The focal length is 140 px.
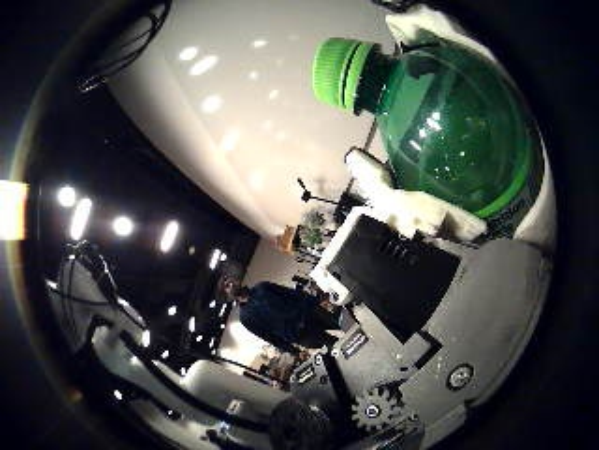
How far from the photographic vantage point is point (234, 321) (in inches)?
177.57

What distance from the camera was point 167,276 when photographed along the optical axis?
2552 mm

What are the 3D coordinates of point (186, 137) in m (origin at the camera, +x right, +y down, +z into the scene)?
(-1.225, -0.925, 1.233)

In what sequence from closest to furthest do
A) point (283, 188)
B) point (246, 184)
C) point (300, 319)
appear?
point (300, 319)
point (283, 188)
point (246, 184)

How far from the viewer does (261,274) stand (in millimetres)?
5314

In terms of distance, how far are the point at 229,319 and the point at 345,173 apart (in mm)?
6136

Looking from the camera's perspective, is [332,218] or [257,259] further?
[257,259]

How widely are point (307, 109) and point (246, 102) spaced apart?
0.39 m

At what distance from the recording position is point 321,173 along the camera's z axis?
1.12 m

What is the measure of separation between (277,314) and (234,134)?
152.0cm

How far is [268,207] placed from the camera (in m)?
2.29

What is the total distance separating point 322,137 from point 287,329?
146.0 centimetres

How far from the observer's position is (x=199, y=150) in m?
1.42

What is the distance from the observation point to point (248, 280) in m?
5.32

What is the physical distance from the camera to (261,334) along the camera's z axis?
107.2cm

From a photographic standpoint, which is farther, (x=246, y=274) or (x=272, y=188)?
(x=246, y=274)

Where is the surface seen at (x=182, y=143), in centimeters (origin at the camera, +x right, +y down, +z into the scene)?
(-139.6, -95.1, 136.0)

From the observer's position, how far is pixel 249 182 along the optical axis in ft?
5.71

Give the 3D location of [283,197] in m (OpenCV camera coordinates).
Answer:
(-0.156, -0.283, 1.776)

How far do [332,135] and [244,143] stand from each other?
0.73 metres

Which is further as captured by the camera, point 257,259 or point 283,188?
point 257,259

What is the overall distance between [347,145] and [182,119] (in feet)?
4.92

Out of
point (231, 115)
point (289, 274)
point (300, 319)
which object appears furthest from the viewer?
point (289, 274)
